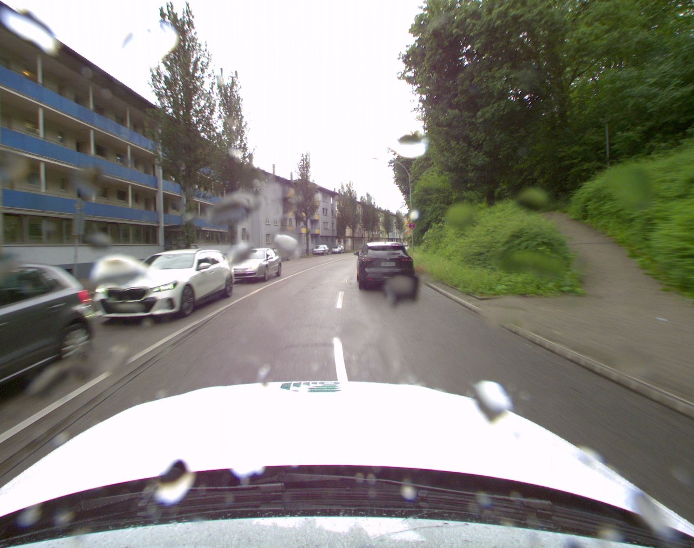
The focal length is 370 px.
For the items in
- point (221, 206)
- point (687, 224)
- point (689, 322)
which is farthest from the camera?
point (221, 206)

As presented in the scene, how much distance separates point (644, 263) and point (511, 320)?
21.6 ft

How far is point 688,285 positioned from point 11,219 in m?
24.2

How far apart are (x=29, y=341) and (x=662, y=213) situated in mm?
13840

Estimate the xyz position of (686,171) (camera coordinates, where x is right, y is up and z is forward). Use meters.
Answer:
(9.88, 3.07, 11.83)

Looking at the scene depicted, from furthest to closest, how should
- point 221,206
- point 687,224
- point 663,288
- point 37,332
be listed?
point 221,206 → point 663,288 → point 687,224 → point 37,332

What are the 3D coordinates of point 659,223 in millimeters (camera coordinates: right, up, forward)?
(7478, 1280, 9777)

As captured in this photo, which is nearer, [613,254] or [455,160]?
[613,254]

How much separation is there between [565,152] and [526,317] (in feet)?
72.0

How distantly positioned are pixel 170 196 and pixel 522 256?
26.9m

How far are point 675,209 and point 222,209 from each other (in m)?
38.6

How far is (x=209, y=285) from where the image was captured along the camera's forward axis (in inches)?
363

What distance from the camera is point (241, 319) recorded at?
7552mm

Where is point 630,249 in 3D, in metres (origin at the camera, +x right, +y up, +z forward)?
(8.66, 0.82, 12.45)

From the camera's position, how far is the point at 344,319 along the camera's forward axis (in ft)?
25.5

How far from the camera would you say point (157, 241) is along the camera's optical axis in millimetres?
29986

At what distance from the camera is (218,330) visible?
657 centimetres

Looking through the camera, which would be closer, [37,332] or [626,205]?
[37,332]

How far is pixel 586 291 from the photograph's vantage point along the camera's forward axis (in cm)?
986

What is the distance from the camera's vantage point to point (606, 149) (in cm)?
2290

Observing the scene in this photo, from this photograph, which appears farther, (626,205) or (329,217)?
(329,217)

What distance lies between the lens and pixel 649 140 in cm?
2122

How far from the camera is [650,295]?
29.5 feet
